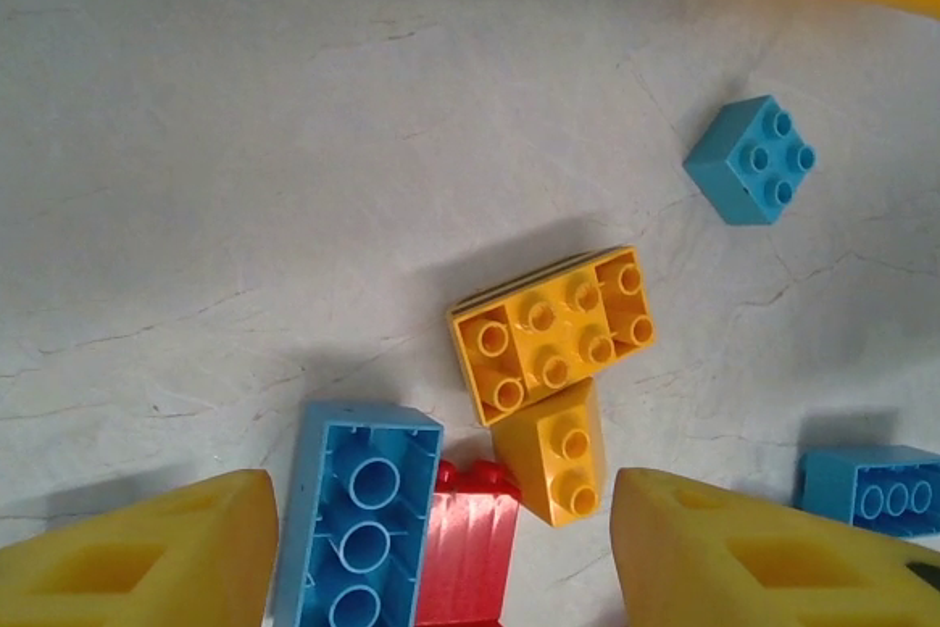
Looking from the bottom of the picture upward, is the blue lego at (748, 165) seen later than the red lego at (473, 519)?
Yes

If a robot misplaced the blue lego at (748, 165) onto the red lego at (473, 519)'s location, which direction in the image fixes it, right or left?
Right

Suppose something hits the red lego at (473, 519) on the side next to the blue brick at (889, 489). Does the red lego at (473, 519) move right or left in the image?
Left

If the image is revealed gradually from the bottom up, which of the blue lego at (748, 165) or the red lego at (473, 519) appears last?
The blue lego

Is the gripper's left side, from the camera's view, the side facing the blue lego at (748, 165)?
No

